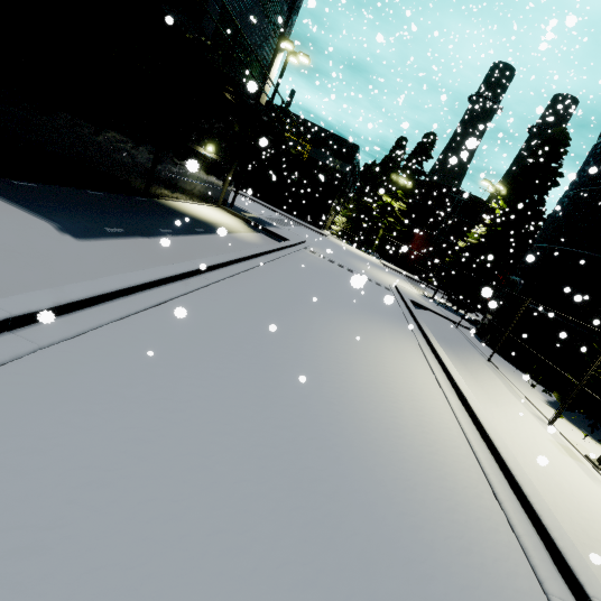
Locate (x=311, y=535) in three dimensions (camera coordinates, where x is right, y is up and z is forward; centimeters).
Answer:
(11, -230, 339)

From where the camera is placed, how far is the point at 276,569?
9.62 feet

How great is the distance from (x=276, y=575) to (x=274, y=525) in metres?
0.47

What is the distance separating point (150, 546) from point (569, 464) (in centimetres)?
934

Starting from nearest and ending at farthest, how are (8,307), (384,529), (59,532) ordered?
(59,532) < (384,529) < (8,307)

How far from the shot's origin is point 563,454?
27.5 ft

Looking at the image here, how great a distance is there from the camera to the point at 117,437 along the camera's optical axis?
11.7 ft

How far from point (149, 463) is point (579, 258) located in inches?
758

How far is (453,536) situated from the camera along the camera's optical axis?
4.18 m

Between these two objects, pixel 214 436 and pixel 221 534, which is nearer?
pixel 221 534

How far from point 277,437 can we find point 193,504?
1525 millimetres

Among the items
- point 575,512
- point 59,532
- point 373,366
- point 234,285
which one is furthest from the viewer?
point 234,285

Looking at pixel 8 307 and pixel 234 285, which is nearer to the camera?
pixel 8 307

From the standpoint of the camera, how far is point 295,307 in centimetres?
1038

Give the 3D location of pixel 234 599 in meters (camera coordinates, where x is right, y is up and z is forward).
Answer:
(-0.49, -2.24, 2.61)

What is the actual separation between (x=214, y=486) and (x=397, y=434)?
3.57 meters

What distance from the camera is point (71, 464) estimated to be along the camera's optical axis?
3095 millimetres

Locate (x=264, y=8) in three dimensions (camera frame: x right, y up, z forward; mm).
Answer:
(-1660, 13729, 17779)

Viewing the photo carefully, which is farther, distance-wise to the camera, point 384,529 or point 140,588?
point 384,529

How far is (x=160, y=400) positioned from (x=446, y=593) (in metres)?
3.69

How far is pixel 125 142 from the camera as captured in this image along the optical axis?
516 inches

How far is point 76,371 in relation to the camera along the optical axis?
419cm

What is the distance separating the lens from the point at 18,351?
158 inches
